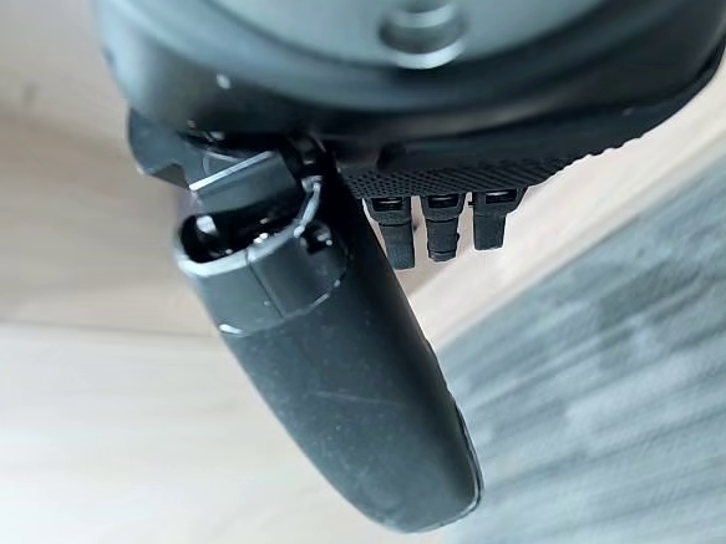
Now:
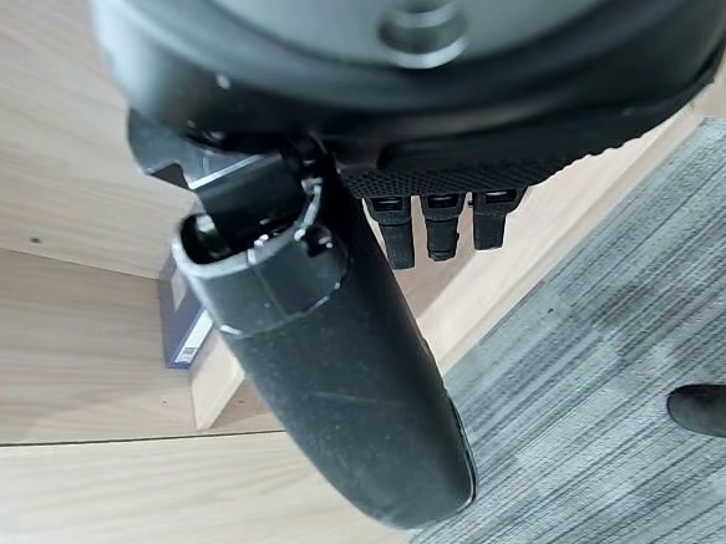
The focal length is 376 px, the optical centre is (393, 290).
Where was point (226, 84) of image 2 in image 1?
on the gripper
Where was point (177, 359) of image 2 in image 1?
hidden
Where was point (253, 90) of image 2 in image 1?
on the gripper
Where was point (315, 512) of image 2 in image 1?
hidden
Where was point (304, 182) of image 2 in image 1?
on the gripper
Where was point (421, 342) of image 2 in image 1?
on the gripper
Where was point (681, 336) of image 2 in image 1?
out of view
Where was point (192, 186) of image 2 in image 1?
on the gripper
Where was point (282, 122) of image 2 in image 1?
on the gripper
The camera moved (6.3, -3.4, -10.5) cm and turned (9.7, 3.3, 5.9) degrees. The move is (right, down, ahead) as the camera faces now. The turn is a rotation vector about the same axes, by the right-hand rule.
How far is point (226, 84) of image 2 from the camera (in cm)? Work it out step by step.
Match in image 1: it moves with the camera, so can't triangulate
Depth by eye ≈ 4.3 cm
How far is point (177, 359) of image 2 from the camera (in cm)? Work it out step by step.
Match in image 1: hidden, so can't triangulate
Depth by eye ≈ 60.4 cm
